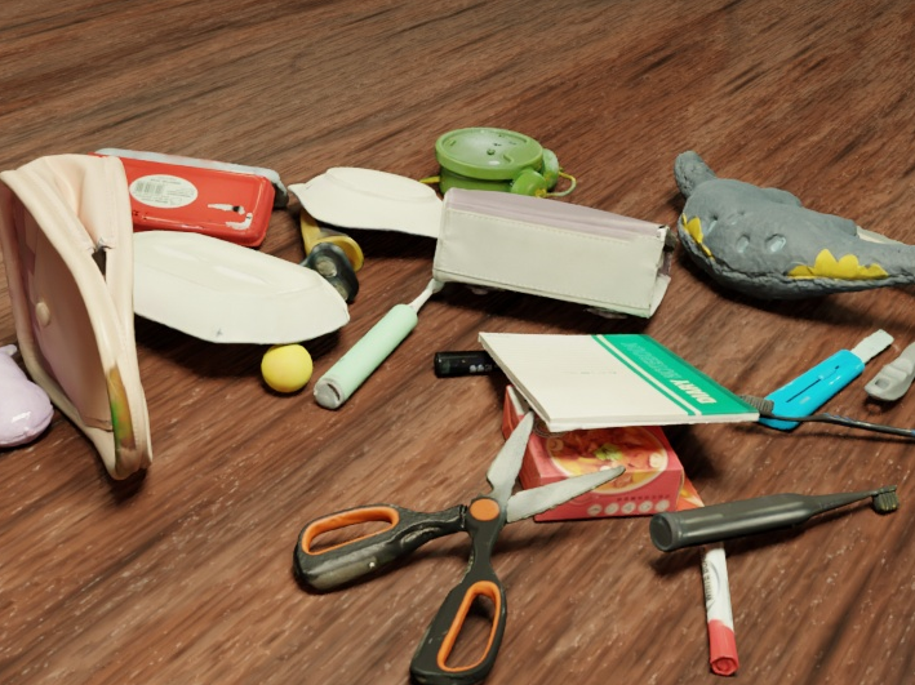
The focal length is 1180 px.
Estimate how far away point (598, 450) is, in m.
0.840
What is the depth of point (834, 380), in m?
0.980
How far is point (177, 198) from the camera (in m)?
1.152
